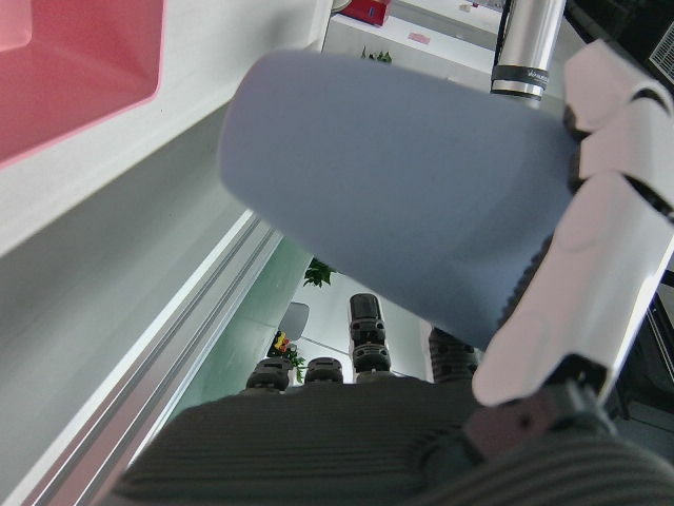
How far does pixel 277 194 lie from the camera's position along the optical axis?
5.32 inches

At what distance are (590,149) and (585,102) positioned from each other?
0.016m

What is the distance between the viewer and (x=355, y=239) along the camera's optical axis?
127 millimetres

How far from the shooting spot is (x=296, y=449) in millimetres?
77

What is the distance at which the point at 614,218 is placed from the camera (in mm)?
74

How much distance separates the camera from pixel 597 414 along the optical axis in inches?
2.58

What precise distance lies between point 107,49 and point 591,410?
1.289 ft

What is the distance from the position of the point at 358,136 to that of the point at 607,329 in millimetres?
74

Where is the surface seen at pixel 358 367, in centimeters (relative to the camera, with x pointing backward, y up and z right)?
(-20.8, -4.7, 0.9)

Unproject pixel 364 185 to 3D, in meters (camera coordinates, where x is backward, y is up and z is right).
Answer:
(-0.122, 0.018, 0.007)

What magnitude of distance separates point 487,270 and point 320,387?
0.048 m

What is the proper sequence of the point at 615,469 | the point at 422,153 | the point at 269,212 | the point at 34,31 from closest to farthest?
the point at 615,469, the point at 422,153, the point at 269,212, the point at 34,31

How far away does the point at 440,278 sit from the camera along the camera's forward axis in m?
0.120

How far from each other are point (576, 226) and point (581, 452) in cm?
3.5

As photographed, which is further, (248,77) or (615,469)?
(248,77)

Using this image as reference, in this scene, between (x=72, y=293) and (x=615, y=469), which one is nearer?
(x=615, y=469)

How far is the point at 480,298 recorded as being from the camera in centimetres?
11.8

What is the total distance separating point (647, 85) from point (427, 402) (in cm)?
6.8

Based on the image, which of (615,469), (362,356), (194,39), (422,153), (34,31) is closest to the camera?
(615,469)

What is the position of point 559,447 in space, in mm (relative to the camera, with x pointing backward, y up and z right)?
(-63, -25, 28)

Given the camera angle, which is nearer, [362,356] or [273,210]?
[273,210]

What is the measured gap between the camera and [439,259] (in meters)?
0.118

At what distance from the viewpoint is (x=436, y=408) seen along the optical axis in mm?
89
